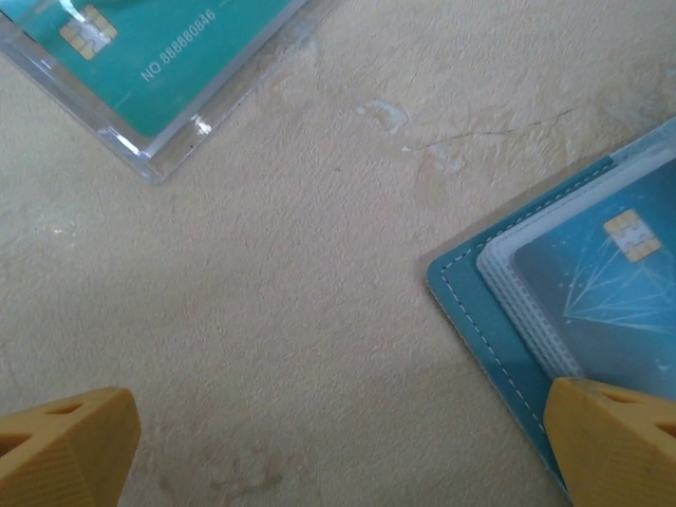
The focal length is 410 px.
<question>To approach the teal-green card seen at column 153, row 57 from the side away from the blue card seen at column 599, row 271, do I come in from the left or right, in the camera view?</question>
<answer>Left.</answer>
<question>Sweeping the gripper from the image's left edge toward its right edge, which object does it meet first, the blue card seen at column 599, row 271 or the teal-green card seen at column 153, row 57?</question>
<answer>The teal-green card.</answer>
